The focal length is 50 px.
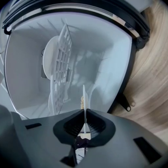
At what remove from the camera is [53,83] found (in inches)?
5.40

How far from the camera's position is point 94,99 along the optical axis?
0.749ft

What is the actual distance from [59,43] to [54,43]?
0.022 m

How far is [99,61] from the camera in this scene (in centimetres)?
25.9

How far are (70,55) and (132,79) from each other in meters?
0.297

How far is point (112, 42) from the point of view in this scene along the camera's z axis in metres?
0.118

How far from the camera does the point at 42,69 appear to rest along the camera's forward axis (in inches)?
10.49

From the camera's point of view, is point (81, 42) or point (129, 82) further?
point (81, 42)

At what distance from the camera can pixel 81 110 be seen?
9.8 centimetres

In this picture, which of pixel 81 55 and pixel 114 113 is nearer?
pixel 114 113

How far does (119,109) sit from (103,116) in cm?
11.7

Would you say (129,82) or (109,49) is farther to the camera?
(109,49)

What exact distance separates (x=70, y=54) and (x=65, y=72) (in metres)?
0.107

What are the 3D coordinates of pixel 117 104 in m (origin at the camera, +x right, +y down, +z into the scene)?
(0.115, 0.071, 0.142)

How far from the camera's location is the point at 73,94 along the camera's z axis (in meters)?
0.338

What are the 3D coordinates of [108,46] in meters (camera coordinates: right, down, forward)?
(0.093, -0.148, 0.156)

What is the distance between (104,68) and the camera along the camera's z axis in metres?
0.196
